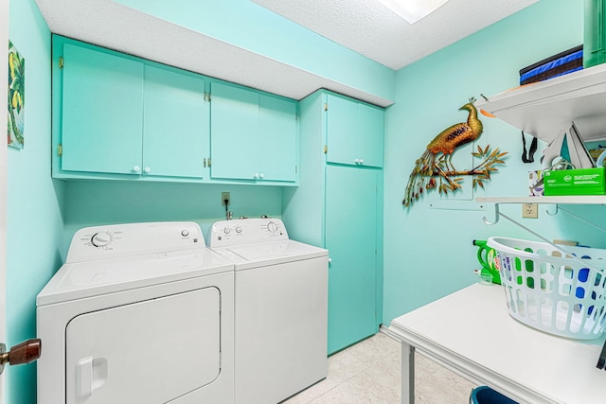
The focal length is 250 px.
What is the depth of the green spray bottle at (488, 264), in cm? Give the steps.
Opposite edges: (482, 240), (494, 283)
Physical size ≈ 27.8 cm
Size in the image = √((494 − 482)² + (283 − 240)²) = 45 px
Depth = focal length × physical size ÷ size in the image = 250 × 27.8 ÷ 45 = 154.4 cm
